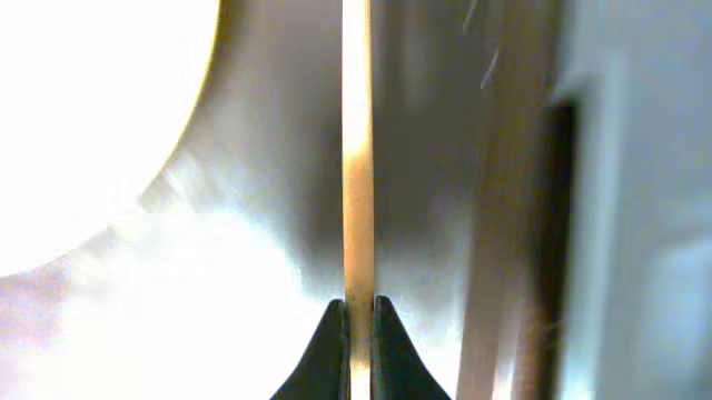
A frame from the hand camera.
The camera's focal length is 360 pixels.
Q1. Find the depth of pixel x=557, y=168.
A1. 12.9 cm

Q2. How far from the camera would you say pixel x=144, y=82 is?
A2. 12.2 cm

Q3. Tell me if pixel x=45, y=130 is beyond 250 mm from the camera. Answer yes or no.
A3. no

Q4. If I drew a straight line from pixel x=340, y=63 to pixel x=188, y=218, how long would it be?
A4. 7.9 cm

